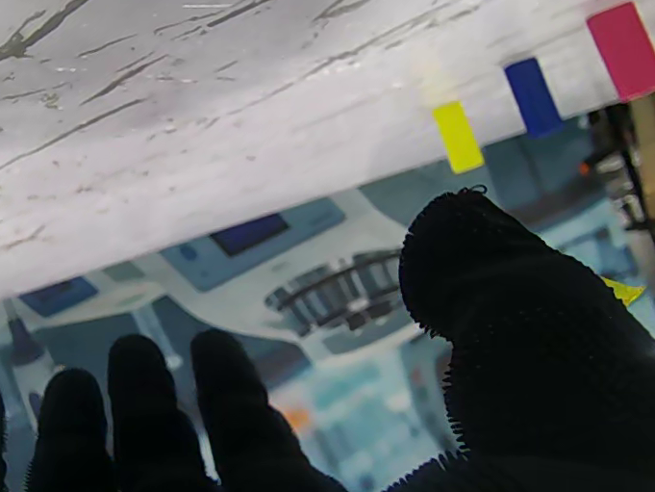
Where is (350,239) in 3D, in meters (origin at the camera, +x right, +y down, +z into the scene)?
(0.032, -0.010, 0.875)

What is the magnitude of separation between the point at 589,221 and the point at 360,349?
629 millimetres

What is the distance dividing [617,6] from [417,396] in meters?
0.685

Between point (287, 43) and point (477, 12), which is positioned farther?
point (477, 12)

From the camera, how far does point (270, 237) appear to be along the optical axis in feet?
2.601

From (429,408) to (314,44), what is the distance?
79.0 centimetres

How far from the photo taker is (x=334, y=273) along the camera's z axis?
0.838 metres

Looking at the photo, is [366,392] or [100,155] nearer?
[100,155]

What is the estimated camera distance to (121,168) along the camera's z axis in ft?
0.665

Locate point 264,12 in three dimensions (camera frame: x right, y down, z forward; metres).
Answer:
(-0.016, -0.056, 0.131)

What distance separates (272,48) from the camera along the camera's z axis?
6.06 inches

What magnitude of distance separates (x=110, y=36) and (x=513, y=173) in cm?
107.8

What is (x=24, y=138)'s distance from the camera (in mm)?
136

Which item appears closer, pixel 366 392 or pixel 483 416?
pixel 483 416

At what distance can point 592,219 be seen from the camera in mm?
1207

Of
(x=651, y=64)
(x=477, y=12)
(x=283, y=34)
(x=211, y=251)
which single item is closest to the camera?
(x=283, y=34)

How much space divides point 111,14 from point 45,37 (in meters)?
0.014

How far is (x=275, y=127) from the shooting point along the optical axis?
23.9cm

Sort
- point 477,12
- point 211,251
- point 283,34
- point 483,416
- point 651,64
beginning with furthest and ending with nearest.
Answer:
point 211,251 → point 651,64 → point 477,12 → point 283,34 → point 483,416

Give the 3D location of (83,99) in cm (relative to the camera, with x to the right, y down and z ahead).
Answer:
(-6.4, -3.9, 13.2)

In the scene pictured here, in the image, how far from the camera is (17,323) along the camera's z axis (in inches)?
22.32

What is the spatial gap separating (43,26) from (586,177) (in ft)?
4.150

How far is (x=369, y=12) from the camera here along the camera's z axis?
0.526 feet
